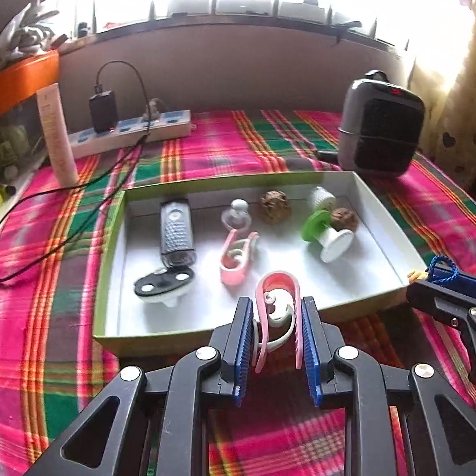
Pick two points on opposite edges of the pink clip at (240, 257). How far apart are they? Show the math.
Actual size ≈ 2.3 cm
Edges: (222, 252), (250, 261)
Size in pixels = √((250 − 222)² + (261 − 252)²) = 29 px
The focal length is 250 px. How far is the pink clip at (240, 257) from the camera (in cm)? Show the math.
Distance = focal length × actual size ÷ size in pixels = 250 × 2.3 ÷ 29 = 19.8 cm
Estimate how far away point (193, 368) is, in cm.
7.0
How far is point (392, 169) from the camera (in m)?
0.314
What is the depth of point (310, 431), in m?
0.121
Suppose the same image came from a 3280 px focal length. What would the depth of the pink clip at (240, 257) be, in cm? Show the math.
Distance = focal length × actual size ÷ size in pixels = 3280 × 2.3 ÷ 29 = 260.1 cm
